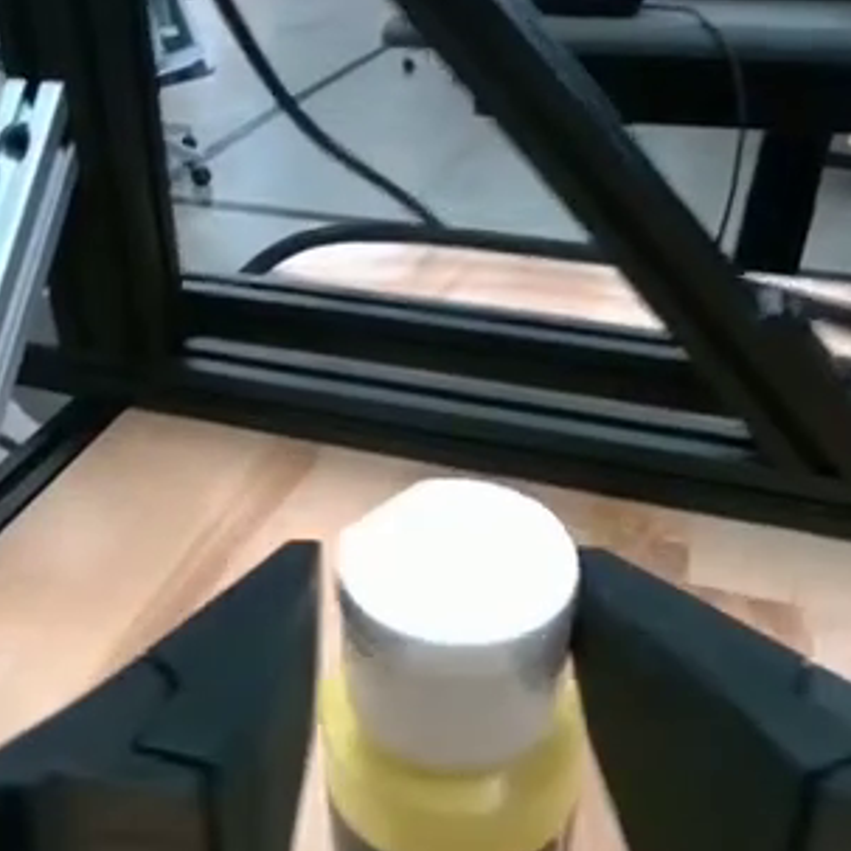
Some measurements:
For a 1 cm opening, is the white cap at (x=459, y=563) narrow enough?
no
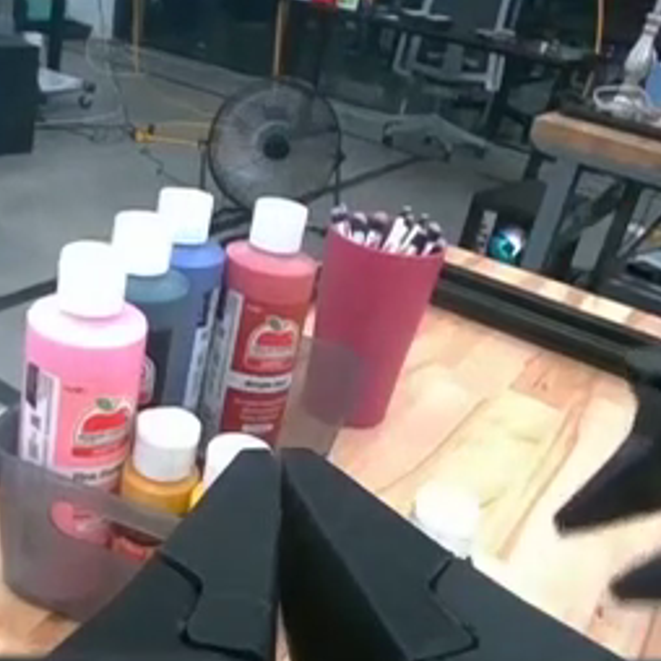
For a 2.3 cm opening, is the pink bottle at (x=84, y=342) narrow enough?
no
